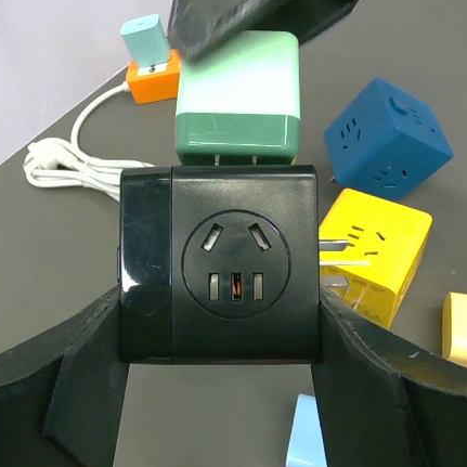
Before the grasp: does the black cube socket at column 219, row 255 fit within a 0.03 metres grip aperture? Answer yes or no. no
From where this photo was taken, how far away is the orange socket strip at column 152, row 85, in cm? 47.2 centimetres
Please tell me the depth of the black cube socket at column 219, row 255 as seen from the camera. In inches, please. 4.7 inches
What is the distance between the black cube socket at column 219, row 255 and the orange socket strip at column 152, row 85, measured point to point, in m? 0.401 metres
